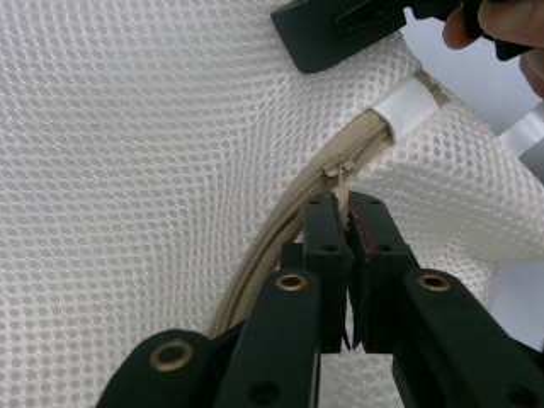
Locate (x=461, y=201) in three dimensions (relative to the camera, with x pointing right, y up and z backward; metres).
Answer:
(0.073, 0.001, -0.136)

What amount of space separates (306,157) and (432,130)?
4.8 cm

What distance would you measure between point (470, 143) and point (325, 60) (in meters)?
0.06

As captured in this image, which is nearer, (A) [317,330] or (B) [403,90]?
(A) [317,330]

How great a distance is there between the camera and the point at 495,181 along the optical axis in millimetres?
135

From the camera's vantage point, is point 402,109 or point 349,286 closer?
point 349,286

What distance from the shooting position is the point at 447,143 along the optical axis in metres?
0.13

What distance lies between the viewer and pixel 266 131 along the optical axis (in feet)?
0.52

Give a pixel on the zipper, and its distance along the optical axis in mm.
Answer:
(284, 230), 121 mm

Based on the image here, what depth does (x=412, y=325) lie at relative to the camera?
0.208 ft

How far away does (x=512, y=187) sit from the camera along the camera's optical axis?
13.6 centimetres

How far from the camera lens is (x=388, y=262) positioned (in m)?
0.07

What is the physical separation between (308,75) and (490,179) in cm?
8.3

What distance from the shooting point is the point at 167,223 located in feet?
0.55

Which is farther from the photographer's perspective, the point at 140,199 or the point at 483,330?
the point at 140,199

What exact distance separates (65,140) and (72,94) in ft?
0.07

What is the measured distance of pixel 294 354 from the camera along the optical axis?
0.05m

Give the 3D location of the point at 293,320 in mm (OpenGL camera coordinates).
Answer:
(4, -19, -61)
